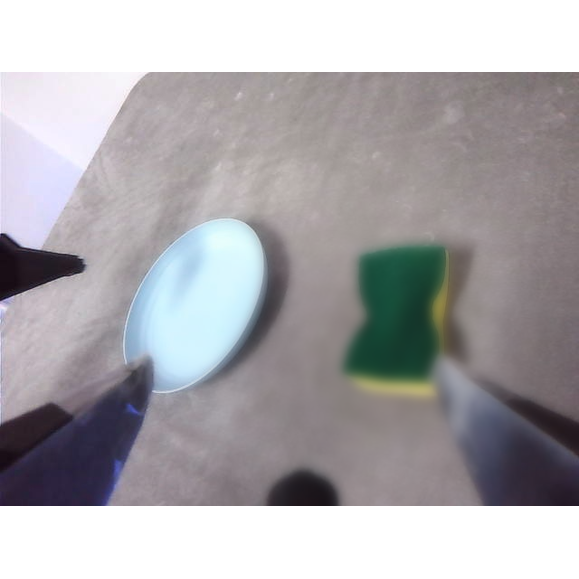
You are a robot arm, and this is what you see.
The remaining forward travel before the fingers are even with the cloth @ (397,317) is 13.8 centimetres.
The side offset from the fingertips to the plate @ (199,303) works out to 10.7 centimetres left.
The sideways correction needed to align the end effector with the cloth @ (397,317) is 7.0 centimetres right.
